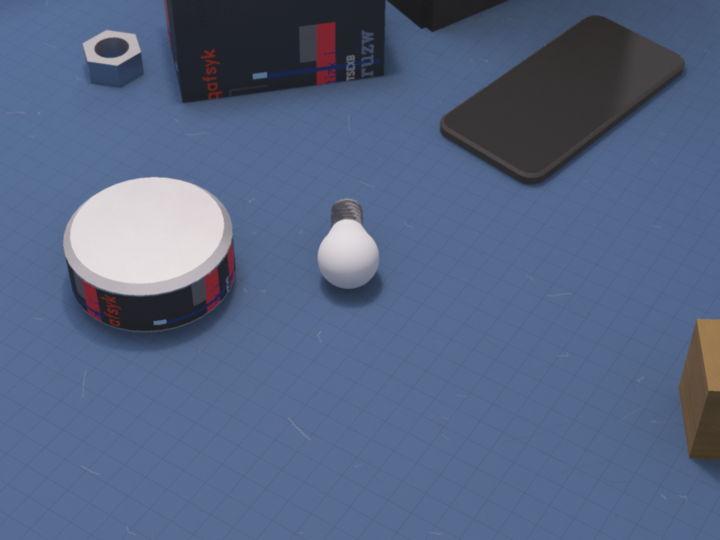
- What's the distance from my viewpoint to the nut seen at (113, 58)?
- 32.3 inches
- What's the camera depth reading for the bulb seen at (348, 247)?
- 27.2 inches
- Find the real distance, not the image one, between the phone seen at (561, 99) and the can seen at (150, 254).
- 10.8 inches
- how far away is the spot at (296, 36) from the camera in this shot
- 31.6 inches
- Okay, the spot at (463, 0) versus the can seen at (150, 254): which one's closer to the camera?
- The can seen at (150, 254)
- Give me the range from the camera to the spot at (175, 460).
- 25.0 inches
